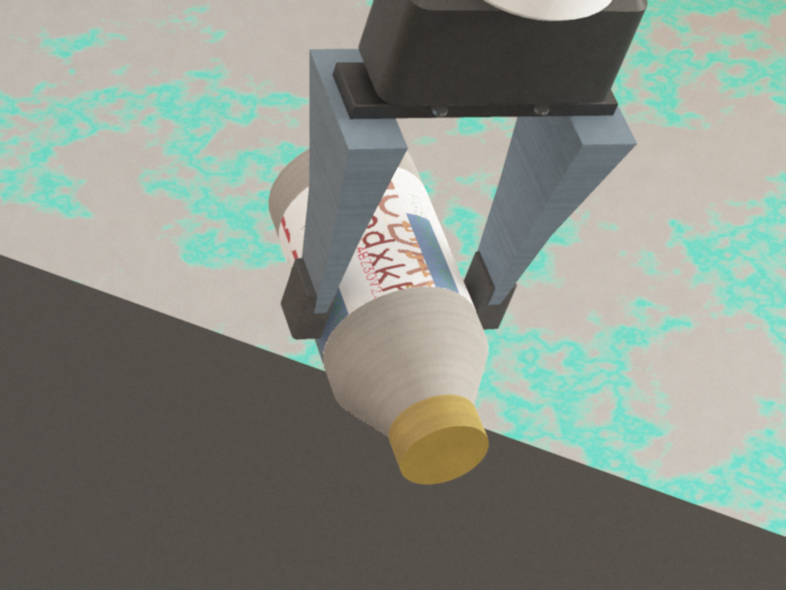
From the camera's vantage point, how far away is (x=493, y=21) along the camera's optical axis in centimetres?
65.7

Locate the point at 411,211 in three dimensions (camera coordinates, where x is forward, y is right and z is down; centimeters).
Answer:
(77.1, 0.6, -2.8)

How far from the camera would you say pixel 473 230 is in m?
2.23

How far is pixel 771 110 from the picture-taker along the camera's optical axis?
2394 mm

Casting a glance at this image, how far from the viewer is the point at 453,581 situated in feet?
3.28

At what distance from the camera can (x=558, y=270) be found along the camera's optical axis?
2.18m

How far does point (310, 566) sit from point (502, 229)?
0.30 meters

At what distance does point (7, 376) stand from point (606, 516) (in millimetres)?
299

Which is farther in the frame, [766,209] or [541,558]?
[766,209]

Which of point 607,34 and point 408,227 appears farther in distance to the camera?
point 408,227

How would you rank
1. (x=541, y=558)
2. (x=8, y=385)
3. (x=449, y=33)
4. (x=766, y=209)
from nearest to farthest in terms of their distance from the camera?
1. (x=449, y=33)
2. (x=541, y=558)
3. (x=8, y=385)
4. (x=766, y=209)

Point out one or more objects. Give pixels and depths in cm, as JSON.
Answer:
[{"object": "bottle", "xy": [399, 327], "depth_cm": 73.5}]

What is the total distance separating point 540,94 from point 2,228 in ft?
5.27

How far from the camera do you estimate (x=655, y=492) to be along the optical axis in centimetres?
104.3

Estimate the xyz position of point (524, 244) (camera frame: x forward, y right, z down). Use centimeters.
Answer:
(74.2, 4.3, -1.6)

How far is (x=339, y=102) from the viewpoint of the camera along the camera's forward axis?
68.3cm

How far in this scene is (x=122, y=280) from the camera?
2.17 meters

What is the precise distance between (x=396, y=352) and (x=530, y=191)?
0.07 meters
